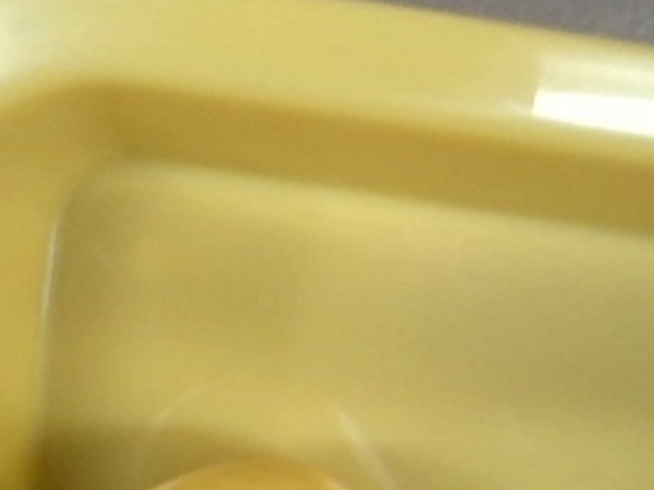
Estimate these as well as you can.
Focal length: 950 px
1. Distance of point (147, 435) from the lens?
15.9 cm
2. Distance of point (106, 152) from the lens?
15.5 cm
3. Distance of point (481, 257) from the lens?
15.6 cm
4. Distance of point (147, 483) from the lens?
16.2 cm
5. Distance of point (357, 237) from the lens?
15.5 cm
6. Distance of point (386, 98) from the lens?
13.8 cm
